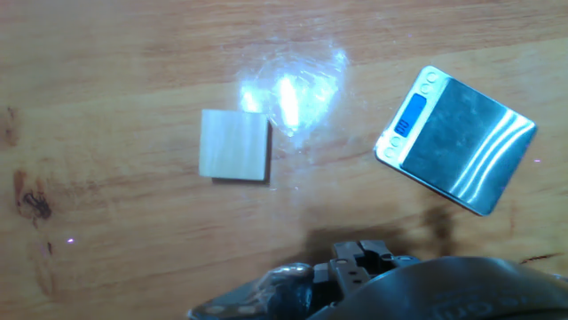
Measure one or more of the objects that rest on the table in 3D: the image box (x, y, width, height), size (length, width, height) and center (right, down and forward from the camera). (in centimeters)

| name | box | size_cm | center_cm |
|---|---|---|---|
| silver digital scale | [375, 66, 162, 150] | [12.7, 10.5, 1.6] | [16.9, -1.9, 40.1] |

